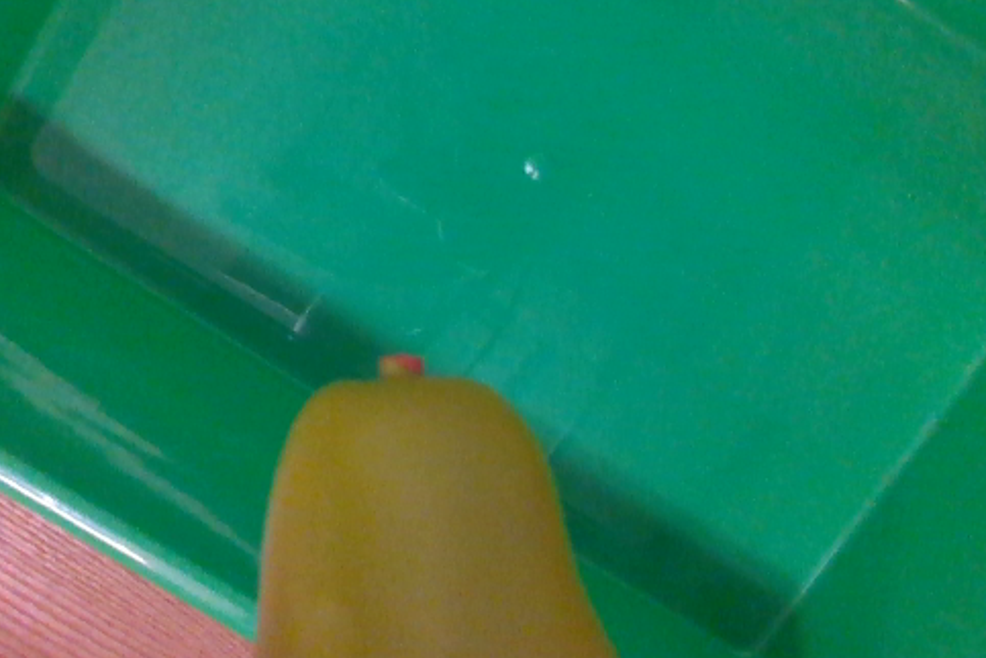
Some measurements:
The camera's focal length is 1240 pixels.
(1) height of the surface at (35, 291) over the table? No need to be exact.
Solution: Measured up from the table, the surface at (35, 291) is at 4 cm.
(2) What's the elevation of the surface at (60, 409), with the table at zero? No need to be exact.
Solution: The surface at (60, 409) is 9 cm above the table.
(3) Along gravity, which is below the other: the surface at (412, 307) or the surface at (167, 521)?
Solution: The one that's lower is the surface at (412, 307).
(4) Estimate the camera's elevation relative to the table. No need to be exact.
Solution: The camera is 45 cm above the table.
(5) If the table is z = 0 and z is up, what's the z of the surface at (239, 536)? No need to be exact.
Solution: Relative to the table, the height of the surface at (239, 536) is 10 cm.
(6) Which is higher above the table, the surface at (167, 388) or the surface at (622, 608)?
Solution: The one that's higher is the surface at (167, 388).
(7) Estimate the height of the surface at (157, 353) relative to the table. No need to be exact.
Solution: The surface at (157, 353) is 3 cm above the table.
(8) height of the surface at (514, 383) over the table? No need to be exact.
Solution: The surface at (514, 383) is 0 cm above the table.
